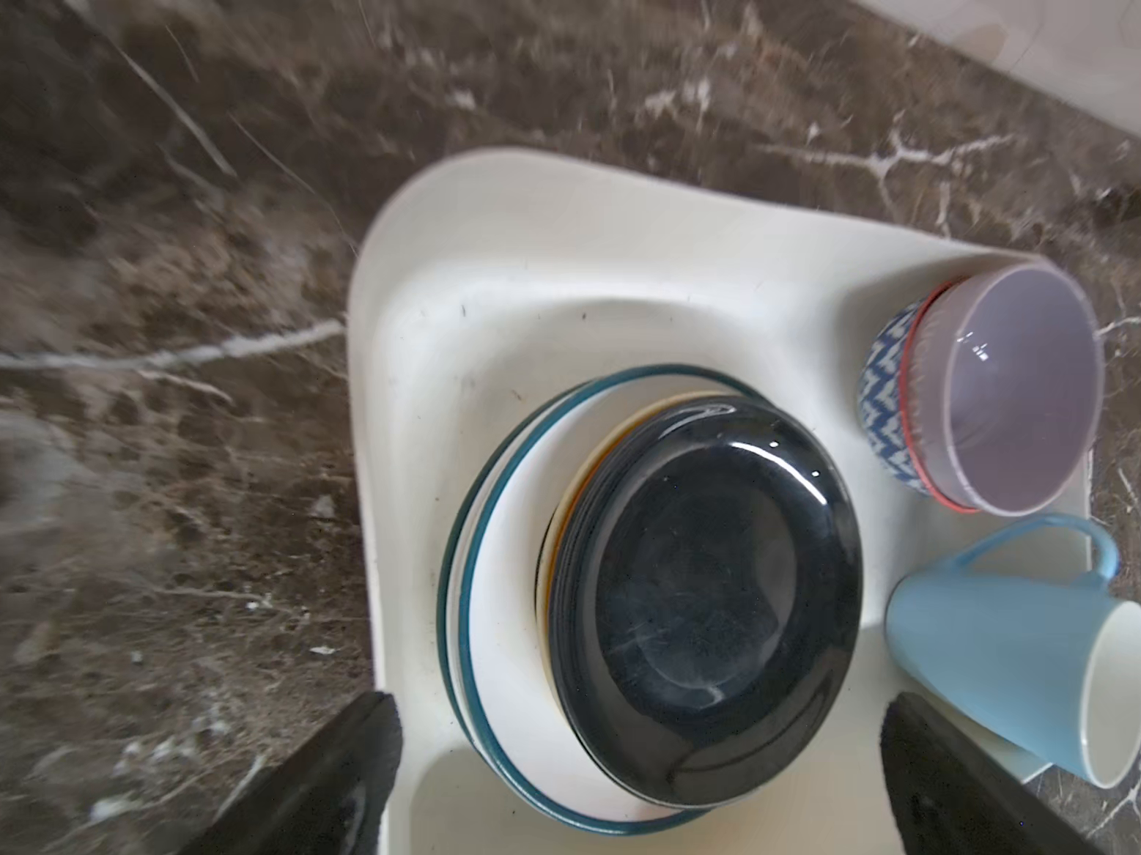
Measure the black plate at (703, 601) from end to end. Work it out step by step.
Actual size ≈ 15.0 cm
Opposite edges: (675, 402), (732, 799)
Apparent size = √((732 − 675)² + (799 − 402)²) = 401 px
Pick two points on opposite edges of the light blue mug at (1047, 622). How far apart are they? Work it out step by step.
Actual size ≈ 11.3 cm
Opposite edges: (982, 725), (1106, 531)
Apparent size = √((1106 − 982)² + (725 − 531)²) = 230 px
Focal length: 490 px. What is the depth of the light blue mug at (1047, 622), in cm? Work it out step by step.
Depth = focal length × actual size / apparent size = 490 × 11.3 / 230 = 24.1 cm
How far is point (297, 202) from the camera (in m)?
0.181
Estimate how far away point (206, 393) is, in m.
0.170
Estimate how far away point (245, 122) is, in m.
0.174
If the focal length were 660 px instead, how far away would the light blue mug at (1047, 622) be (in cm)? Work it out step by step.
Depth = focal length × actual size / apparent size = 660 × 11.3 / 230 = 32.4 cm
